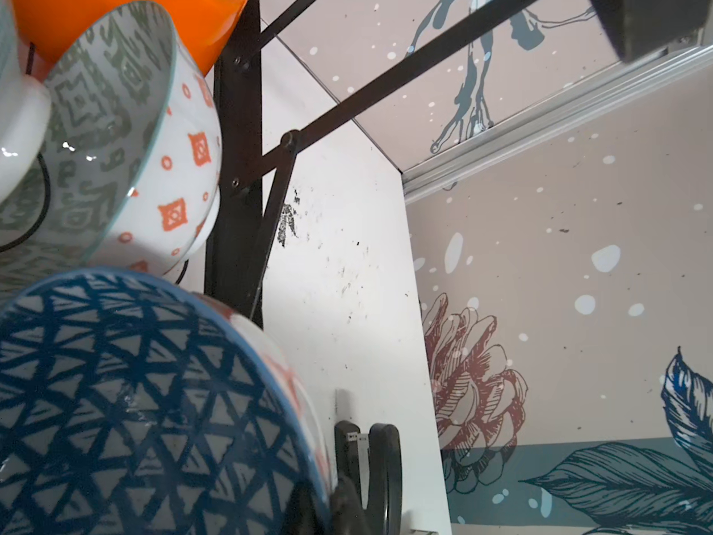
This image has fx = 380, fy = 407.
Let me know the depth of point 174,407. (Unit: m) 0.132 meters
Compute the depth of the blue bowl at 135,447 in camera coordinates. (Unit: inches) 5.1 inches
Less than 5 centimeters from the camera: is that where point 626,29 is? No
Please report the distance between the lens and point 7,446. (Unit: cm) 10.8 centimeters
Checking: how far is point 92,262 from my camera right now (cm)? 10.5 centimeters
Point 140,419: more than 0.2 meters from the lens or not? No
